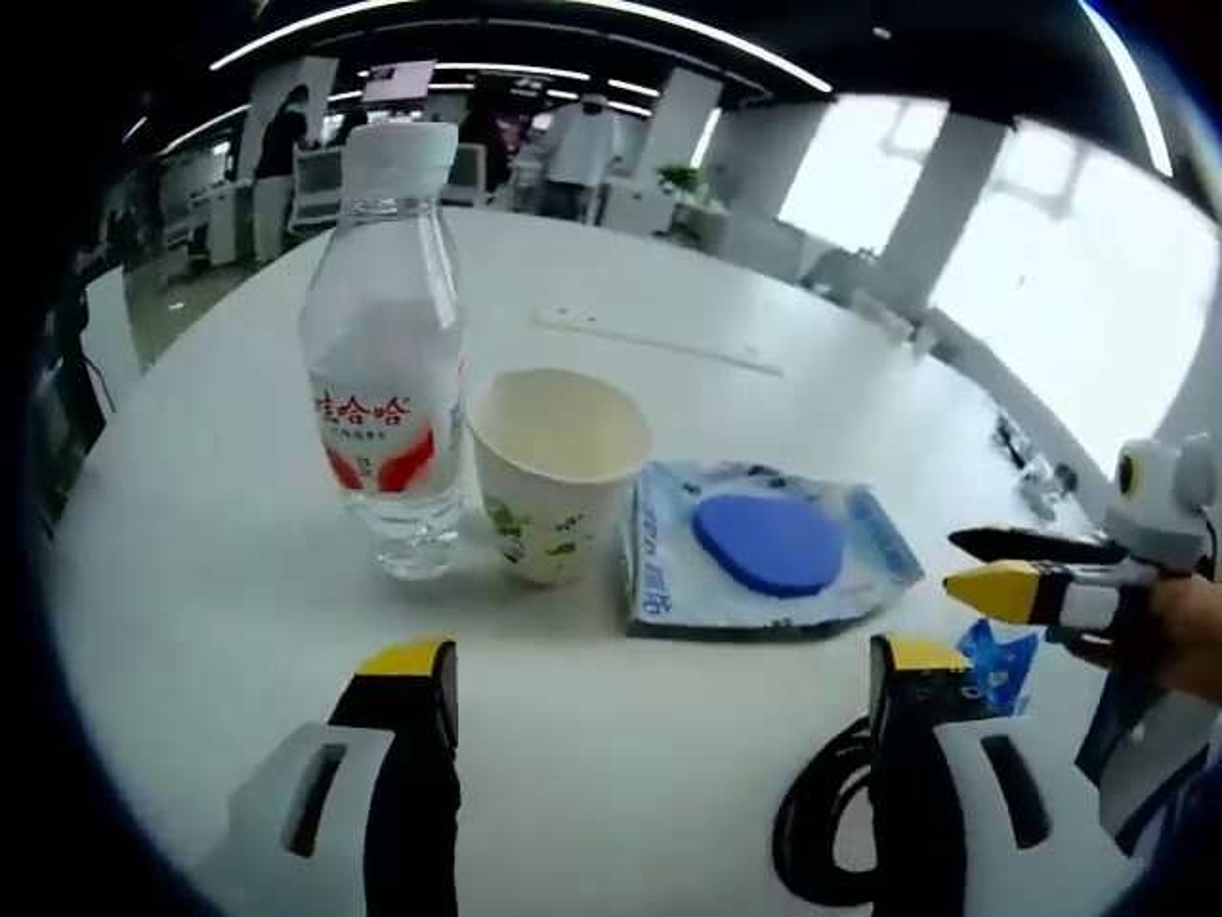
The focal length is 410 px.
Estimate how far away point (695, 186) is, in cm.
266.4
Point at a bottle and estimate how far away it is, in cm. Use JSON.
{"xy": [379, 325], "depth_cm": 8.6}
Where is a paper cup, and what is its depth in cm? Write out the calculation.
Location: (562, 438)
Endpoints: (499, 548), (588, 377)
Apparent size = sqrt((588 - 499)^2 + (548 - 377)^2) = 193 px
Physical size: about 8.3 cm
Distance = focal length * physical size / apparent size = 410 * 8.3 / 193 = 17.6 cm
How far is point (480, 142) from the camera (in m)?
1.60
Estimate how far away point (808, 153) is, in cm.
301.6
